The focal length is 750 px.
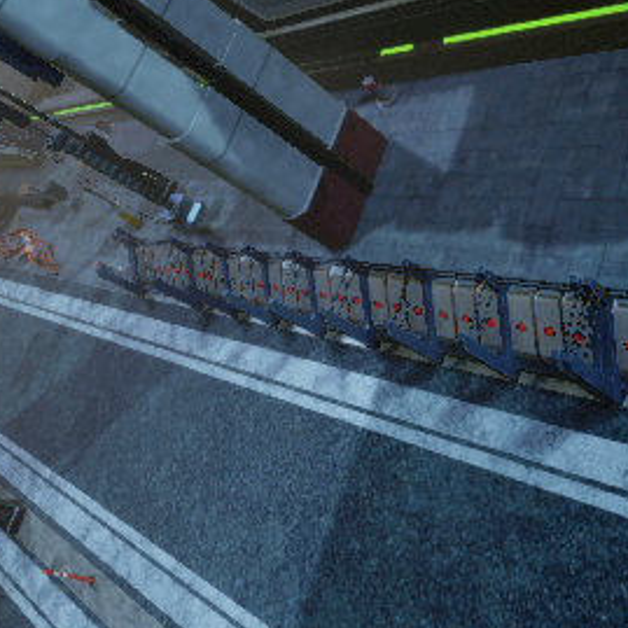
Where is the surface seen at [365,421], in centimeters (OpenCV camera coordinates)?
(74, 141, 1110)

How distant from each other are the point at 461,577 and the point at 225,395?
5.52m

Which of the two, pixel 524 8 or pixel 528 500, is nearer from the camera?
pixel 528 500

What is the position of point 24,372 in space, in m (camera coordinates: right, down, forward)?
(-7.20, 1.27, 19.31)

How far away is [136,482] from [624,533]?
8.86 metres

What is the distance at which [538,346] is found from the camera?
9.11 meters

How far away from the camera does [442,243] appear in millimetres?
11252

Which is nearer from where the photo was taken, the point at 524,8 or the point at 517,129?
the point at 524,8

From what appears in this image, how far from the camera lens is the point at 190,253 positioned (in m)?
14.6

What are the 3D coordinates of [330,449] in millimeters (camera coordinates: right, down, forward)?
(242, 1826, 11373)

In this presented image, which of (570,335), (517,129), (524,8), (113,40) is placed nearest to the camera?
(570,335)

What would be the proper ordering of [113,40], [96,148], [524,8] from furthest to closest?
[96,148]
[524,8]
[113,40]

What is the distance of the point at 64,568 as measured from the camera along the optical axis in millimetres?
14829

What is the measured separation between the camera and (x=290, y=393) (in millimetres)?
12379

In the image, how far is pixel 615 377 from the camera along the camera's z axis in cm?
838

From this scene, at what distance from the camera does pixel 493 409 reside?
383 inches

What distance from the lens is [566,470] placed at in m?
8.83

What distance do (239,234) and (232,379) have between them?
3132mm

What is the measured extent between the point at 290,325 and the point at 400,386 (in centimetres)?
273

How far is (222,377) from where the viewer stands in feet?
45.1

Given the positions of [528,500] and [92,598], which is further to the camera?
[92,598]

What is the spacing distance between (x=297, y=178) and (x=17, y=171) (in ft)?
59.9

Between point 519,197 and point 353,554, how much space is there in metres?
5.29
